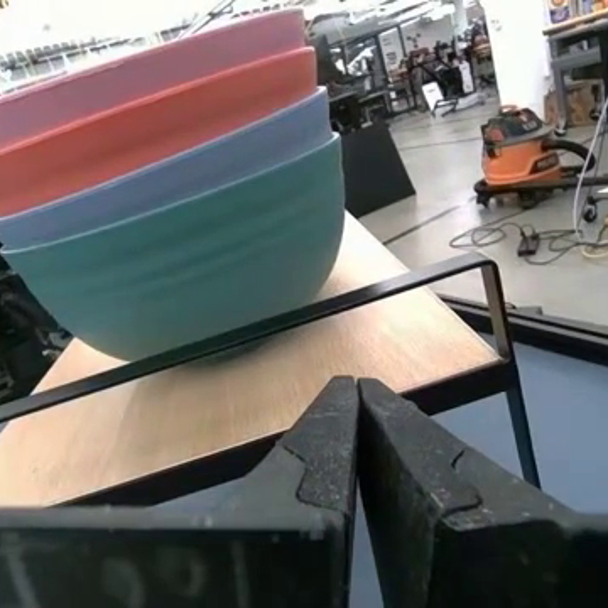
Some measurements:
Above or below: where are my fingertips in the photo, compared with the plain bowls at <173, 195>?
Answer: below
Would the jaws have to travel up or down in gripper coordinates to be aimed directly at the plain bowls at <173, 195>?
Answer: up
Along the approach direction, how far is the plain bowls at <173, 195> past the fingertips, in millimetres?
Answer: 90
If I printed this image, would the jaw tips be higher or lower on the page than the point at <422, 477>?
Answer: higher
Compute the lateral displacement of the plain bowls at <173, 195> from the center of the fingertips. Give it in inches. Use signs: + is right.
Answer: -2.2
